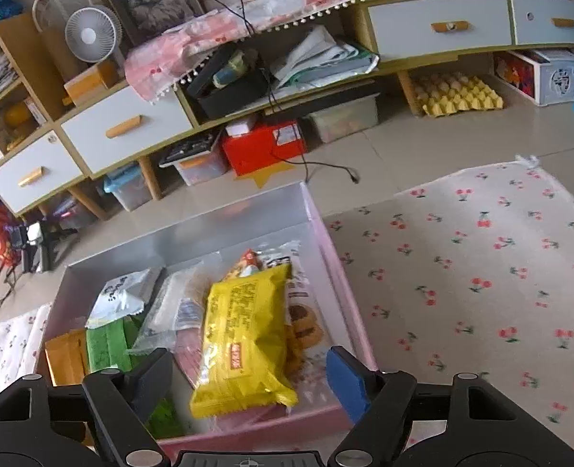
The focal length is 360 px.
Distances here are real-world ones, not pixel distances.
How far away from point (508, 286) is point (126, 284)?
310 mm

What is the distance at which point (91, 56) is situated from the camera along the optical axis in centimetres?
87.1

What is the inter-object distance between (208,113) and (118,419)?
0.967 metres

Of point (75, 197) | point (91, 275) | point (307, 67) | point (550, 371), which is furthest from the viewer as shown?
point (75, 197)

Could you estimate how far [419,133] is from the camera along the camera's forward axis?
3.206 feet

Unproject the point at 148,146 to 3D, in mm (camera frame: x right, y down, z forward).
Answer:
(-401, -262, 977)

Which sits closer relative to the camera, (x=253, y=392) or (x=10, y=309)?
(x=253, y=392)

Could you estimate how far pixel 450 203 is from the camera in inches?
11.76

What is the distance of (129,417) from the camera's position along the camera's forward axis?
0.212 feet

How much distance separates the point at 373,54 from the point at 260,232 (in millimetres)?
760

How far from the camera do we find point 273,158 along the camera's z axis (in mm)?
1046

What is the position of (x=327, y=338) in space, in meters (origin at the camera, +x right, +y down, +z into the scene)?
(0.025, 0.064, 0.212)

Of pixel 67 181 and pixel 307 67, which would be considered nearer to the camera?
pixel 307 67

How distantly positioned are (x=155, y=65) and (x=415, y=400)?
970 millimetres

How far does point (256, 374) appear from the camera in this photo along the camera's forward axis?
0.172 m

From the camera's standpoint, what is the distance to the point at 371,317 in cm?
24.2

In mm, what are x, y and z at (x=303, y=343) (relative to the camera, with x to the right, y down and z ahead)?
(10, 66, 208)

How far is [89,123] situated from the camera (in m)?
0.890

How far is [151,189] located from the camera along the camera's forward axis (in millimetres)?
1102

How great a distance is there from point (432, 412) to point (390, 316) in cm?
16.2

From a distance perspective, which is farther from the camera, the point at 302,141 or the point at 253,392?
the point at 302,141

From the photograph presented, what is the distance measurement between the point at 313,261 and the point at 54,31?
1.103 metres

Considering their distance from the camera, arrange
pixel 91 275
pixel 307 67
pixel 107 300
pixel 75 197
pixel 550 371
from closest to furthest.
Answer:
pixel 550 371 → pixel 107 300 → pixel 91 275 → pixel 307 67 → pixel 75 197
